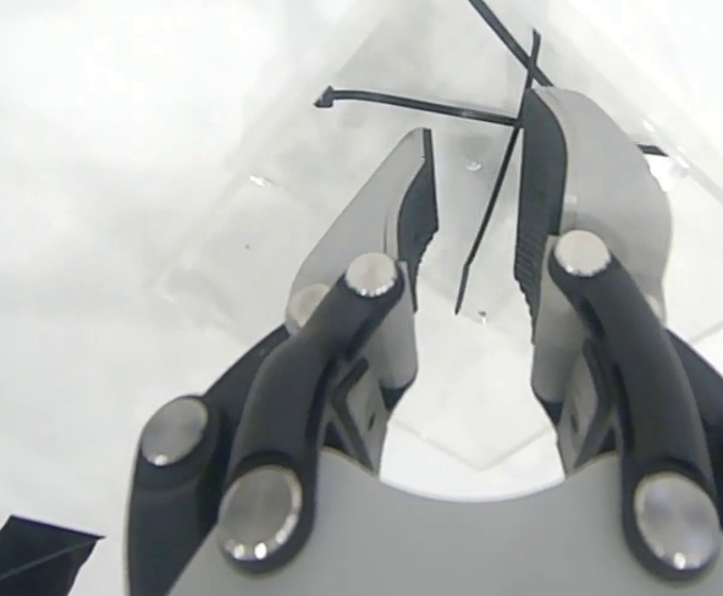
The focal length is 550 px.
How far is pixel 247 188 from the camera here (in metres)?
0.155

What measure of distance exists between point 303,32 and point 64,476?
0.225 meters

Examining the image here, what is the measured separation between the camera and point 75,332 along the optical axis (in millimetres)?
211

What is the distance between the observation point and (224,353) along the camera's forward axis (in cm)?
20.7

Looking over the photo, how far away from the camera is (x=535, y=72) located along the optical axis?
0.371ft

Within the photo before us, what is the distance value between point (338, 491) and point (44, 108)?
0.128 meters

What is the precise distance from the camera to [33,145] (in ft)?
0.516

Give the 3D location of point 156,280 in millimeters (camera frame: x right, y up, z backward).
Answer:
(-60, 9, -187)

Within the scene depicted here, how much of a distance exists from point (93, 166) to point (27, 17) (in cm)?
4.1

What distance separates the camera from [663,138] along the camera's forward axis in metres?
0.119

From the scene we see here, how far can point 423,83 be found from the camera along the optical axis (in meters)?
0.121

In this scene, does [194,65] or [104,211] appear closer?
[194,65]

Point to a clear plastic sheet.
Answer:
(706, 242)

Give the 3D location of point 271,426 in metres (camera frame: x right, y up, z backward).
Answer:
(-0.010, -0.014, -0.078)

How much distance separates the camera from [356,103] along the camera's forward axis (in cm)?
12.9

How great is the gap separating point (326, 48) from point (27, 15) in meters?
0.069

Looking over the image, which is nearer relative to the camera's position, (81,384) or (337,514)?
(337,514)

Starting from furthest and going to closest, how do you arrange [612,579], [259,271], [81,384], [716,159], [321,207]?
[81,384] → [259,271] → [321,207] → [716,159] → [612,579]
